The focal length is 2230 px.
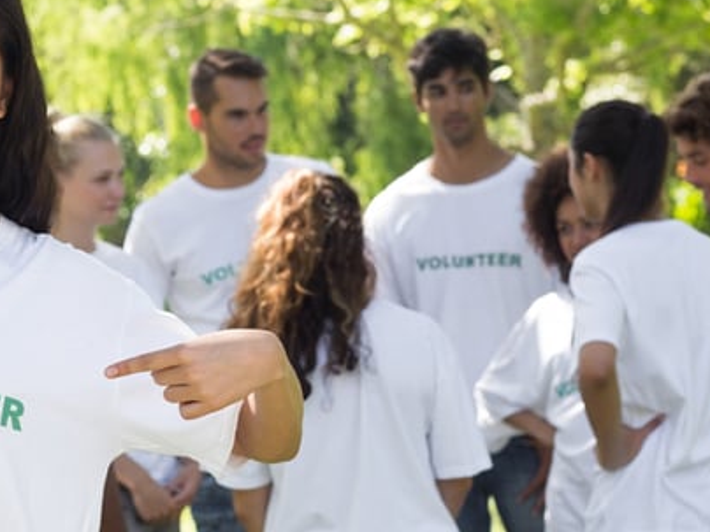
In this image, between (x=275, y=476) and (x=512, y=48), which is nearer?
(x=275, y=476)

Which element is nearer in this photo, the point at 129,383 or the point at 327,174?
the point at 129,383

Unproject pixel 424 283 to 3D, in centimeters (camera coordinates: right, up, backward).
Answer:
(22, -6, -706)

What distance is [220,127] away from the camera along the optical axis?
7159mm

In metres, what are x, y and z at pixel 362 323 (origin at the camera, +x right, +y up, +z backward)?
(0.02, -0.14, -5.46)

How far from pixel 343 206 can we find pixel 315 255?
0.51 ft

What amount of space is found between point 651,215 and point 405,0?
14876mm

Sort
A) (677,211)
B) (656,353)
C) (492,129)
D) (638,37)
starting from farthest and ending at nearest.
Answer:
(492,129) > (677,211) > (638,37) > (656,353)

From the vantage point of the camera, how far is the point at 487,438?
21.8 feet

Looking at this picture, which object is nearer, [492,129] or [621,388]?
[621,388]

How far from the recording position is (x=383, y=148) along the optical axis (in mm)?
33460

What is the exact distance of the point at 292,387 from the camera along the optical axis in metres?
3.20

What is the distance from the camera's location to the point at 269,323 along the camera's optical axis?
5.41 metres

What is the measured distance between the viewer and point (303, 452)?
5370 millimetres

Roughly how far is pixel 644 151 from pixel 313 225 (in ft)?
2.69

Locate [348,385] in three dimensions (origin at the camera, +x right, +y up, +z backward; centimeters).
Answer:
(-1, -29, -540)

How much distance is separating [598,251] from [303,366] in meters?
0.76

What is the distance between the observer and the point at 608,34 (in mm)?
20299

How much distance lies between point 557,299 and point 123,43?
1003 inches

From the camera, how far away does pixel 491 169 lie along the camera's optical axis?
7.16 m

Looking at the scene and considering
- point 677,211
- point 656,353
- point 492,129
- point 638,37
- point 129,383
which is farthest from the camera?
point 492,129

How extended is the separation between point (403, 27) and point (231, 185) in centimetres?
1429

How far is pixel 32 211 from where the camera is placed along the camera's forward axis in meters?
3.26
